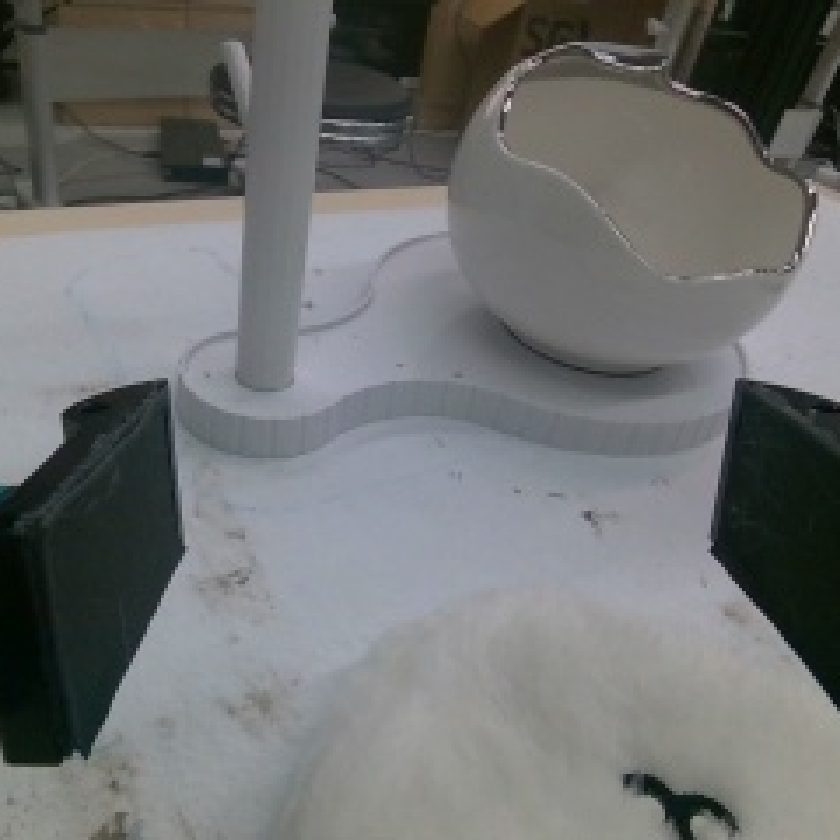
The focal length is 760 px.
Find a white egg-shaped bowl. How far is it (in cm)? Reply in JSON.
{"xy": [666, 218], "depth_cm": 33.4}
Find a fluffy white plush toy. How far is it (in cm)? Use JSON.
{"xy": [544, 722], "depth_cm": 18.3}
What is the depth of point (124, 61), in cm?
165.9
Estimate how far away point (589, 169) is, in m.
0.337
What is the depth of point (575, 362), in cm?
29.2
